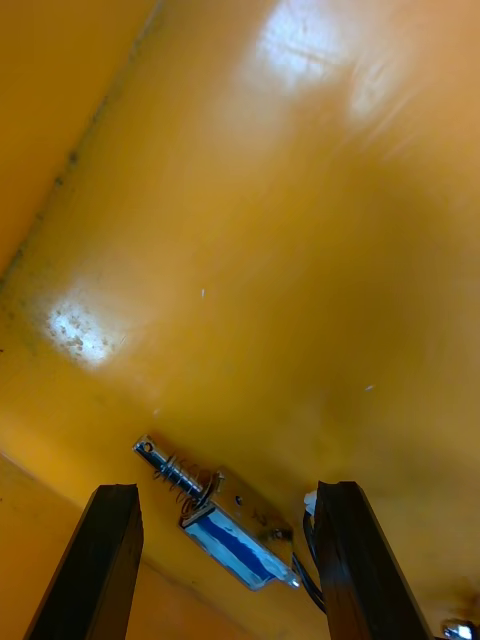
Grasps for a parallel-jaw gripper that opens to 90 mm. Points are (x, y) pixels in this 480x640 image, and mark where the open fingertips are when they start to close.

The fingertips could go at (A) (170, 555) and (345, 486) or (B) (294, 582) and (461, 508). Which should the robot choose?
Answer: A

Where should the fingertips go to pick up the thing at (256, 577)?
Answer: [[180, 536], [270, 465]]

